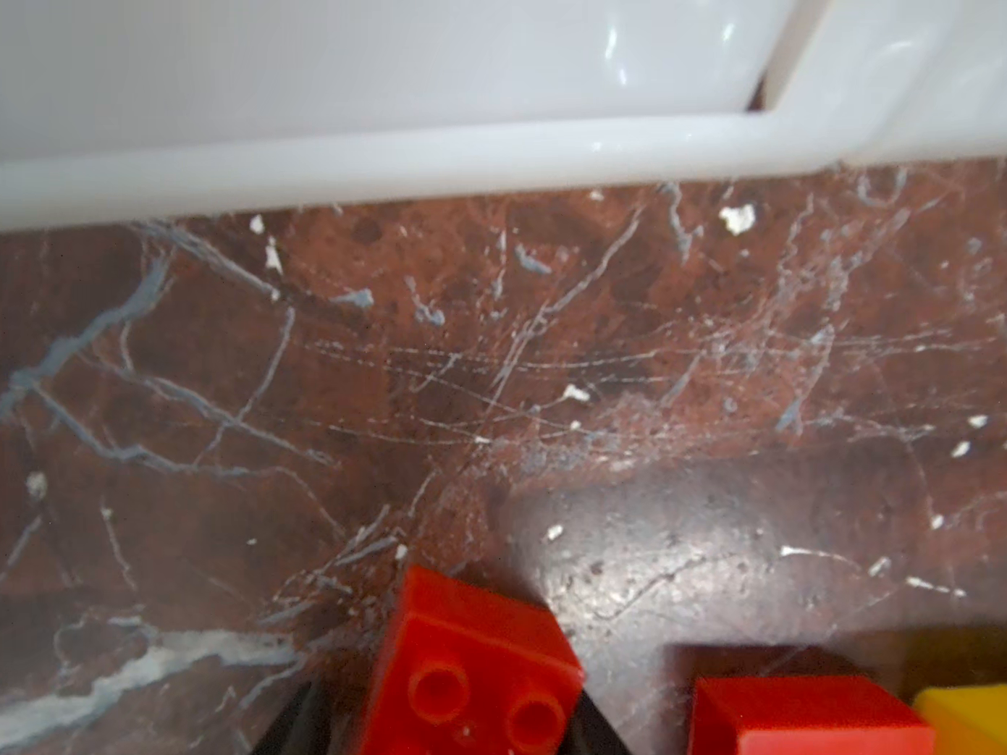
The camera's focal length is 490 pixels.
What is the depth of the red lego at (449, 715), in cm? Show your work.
True size ≈ 3.1 cm
Edge pixels: (371, 689), (555, 751)
Apparent size = sqrt((555 - 371)^2 + (751 - 689)^2) = 194 px
Depth = focal length * true size / apparent size = 490 * 3.1 / 194 = 7.8 cm
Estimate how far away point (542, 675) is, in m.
0.080
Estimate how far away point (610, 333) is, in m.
0.093
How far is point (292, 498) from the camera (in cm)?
9.4
